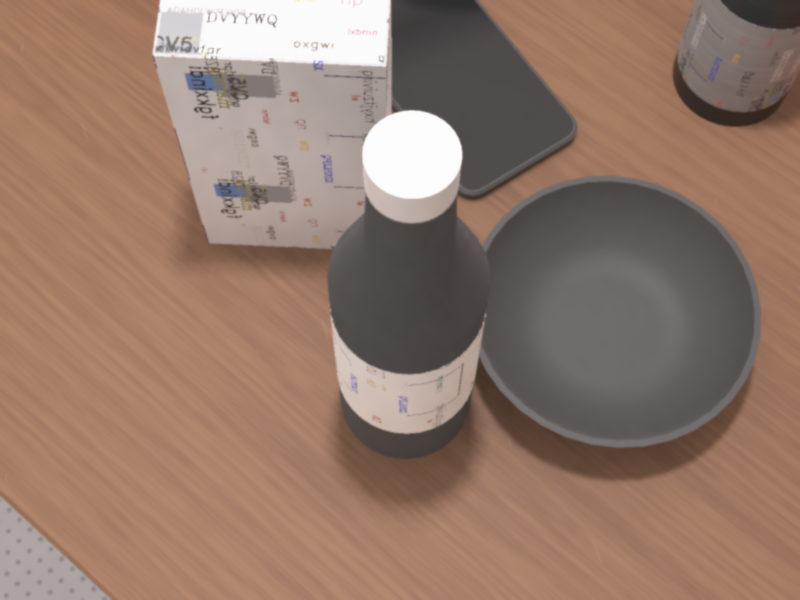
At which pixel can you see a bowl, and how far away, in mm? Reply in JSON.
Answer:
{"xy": [617, 311], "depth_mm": 636}

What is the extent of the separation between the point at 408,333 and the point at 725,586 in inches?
8.38

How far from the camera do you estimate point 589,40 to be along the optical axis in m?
0.698

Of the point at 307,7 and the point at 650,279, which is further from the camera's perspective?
the point at 650,279

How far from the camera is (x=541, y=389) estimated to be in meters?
0.616

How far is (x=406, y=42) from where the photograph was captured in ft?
2.256

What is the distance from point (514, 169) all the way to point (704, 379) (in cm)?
13.8

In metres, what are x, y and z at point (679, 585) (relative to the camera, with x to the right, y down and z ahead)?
(0.122, 0.125, 0.591)

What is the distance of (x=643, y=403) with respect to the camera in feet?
2.021

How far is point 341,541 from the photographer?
1.960 feet

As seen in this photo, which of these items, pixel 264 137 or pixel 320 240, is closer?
pixel 264 137

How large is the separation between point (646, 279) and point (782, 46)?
123 millimetres

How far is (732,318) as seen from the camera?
61.7cm

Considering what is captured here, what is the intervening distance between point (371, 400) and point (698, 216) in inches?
7.32

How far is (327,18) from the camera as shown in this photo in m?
0.506

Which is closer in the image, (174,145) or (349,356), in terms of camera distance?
(349,356)

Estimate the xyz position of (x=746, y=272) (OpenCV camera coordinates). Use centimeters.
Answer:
(15.6, -1.2, 61.1)

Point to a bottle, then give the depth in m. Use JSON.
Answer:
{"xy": [408, 293], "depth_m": 0.461}

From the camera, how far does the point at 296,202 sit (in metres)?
0.607
